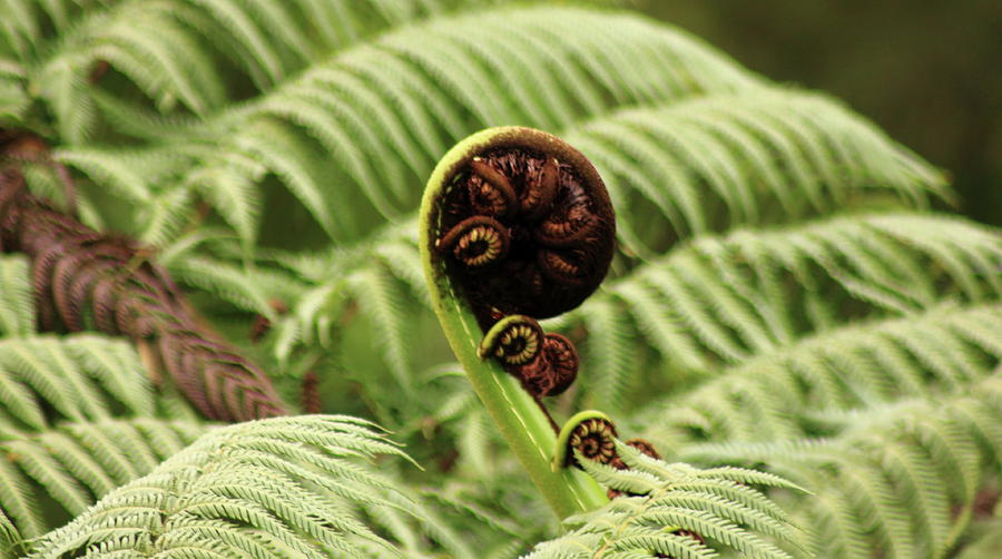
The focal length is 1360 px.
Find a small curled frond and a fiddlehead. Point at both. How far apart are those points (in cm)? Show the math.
Small curled frond: pixel (586, 440), depth ~ 52.2 cm
Fiddlehead: pixel (517, 277), depth ~ 53.9 cm
Offset across the image ~ 6.8 cm
Depth offset = 53.9 - 52.2 = 1.7 cm
Distance = sqrt(offset across the image**2 + depth offset**2) = sqrt(6.8**2 + 1.7**2) = 7.0 cm
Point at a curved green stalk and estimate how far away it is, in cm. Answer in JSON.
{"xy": [490, 372], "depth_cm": 53.3}
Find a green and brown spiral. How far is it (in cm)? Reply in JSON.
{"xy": [524, 225], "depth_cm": 53.9}
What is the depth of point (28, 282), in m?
0.709
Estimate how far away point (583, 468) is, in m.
0.526
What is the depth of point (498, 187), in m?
0.525
